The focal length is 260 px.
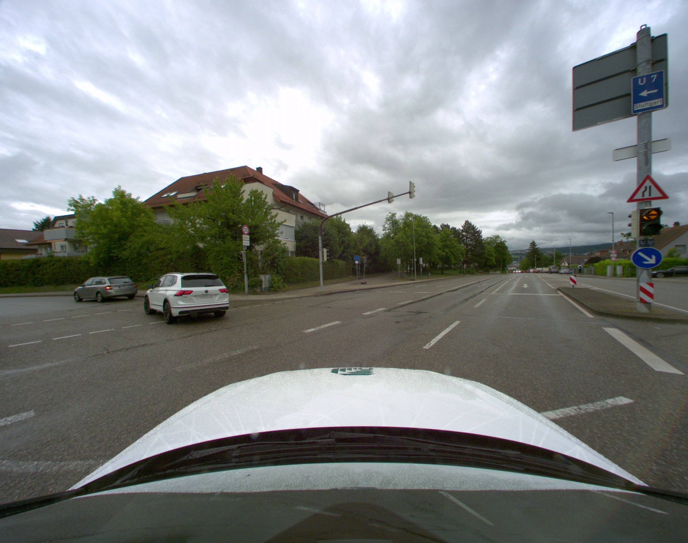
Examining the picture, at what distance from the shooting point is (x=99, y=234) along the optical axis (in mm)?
21335

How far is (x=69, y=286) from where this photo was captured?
2468 centimetres

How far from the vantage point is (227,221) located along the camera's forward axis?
65.9 feet

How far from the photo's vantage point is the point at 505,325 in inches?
258

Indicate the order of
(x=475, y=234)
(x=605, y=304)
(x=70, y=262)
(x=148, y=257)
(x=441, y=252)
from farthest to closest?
1. (x=475, y=234)
2. (x=441, y=252)
3. (x=70, y=262)
4. (x=148, y=257)
5. (x=605, y=304)

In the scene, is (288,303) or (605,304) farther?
(288,303)

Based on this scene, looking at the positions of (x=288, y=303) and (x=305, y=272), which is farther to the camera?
(x=305, y=272)

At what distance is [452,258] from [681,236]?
30218mm

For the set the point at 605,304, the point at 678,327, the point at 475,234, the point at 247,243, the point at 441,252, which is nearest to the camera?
the point at 678,327

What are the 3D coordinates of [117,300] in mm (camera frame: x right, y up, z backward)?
(-13676, -1784, -15249)

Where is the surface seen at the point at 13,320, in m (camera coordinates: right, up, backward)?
(-11.96, -1.80, -9.19)

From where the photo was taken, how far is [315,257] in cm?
2700

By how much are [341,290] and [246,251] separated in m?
6.89

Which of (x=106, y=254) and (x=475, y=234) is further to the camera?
(x=475, y=234)

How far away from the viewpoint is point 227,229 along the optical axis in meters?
18.0

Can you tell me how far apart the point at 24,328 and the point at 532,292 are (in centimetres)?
2152

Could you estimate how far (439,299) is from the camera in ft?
41.3

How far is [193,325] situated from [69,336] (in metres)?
2.82

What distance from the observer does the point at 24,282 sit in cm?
2677

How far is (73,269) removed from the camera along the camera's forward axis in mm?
24646

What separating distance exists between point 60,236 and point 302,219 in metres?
28.9

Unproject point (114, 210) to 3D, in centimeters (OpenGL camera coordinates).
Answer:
(-2018, 504, -2219)

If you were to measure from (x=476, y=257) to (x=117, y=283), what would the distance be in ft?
240
